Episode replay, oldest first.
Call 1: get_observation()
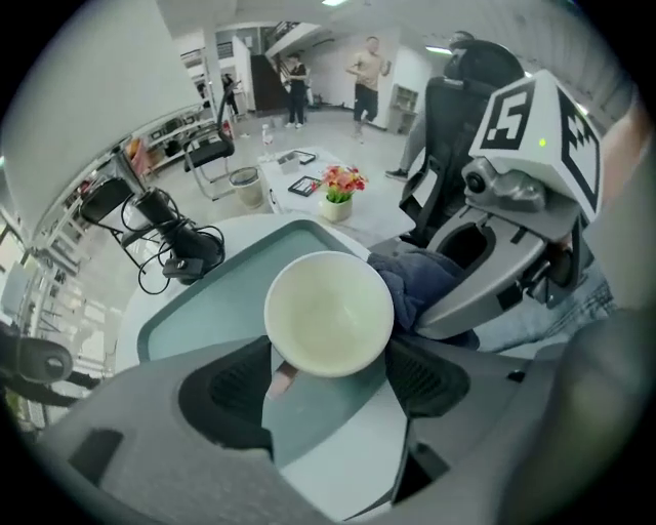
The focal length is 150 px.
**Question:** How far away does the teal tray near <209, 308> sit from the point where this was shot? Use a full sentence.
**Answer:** The z-distance from the camera to the teal tray near <209, 308> is 171 millimeters.

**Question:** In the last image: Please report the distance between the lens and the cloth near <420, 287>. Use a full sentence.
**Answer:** Measured from the camera, the cloth near <420, 287> is 99 millimeters away.

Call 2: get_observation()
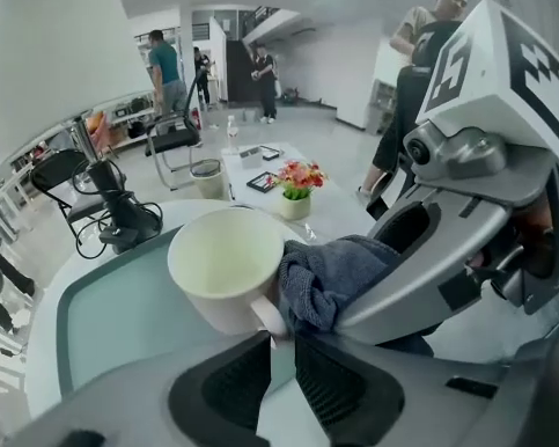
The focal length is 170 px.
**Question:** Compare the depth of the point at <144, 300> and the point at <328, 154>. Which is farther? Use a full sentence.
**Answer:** Of the point at <144, 300> and the point at <328, 154>, the one farther from the camera is the point at <328, 154>.

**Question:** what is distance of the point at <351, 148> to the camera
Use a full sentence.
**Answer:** In this image, the depth of the point at <351, 148> is roughly 2773 millimeters.

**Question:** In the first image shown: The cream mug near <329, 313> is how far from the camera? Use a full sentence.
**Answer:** The camera is separated from the cream mug near <329, 313> by 87 millimeters.

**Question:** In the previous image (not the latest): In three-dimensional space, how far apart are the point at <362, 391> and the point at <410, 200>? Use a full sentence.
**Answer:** The estimated distance from the point at <410, 200> to the point at <362, 391> is 796 millimeters.

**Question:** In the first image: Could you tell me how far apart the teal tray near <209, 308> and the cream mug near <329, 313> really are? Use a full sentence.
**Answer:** The estimated distance from the cream mug near <329, 313> to the teal tray near <209, 308> is 182 millimeters.

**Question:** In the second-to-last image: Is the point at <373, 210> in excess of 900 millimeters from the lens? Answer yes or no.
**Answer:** no

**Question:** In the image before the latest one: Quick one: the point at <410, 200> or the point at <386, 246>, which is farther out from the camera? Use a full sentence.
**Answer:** From the camera's viewpoint, the farther of the point at <386, 246> and the point at <410, 200> is the point at <410, 200>.

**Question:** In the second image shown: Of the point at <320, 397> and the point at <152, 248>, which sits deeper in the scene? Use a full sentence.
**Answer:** From the camera's viewpoint, the farther of the point at <320, 397> and the point at <152, 248> is the point at <152, 248>.

